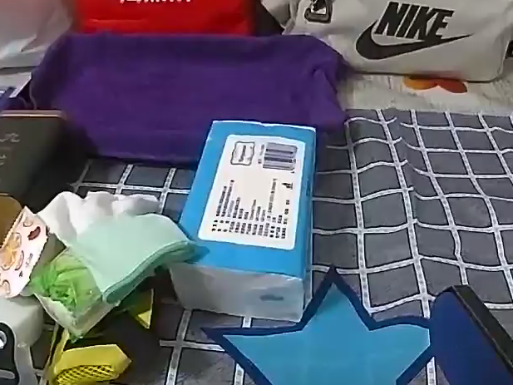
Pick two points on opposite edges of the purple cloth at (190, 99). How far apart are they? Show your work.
True span: about 34.6 cm
Endpoints: (22, 97), (338, 101)
Span in the image = sqrt((338 - 22)^2 + (101 - 97)^2) = 316 px
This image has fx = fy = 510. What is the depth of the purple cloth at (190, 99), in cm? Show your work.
Depth = focal length * true span / span in the image = 510 * 34.6 / 316 = 55.8 cm
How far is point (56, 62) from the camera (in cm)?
61.5
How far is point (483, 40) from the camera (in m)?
0.56
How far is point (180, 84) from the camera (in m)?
0.60
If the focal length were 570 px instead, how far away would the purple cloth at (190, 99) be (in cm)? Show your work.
Depth = focal length * true span / span in the image = 570 * 34.6 / 316 = 62.4 cm
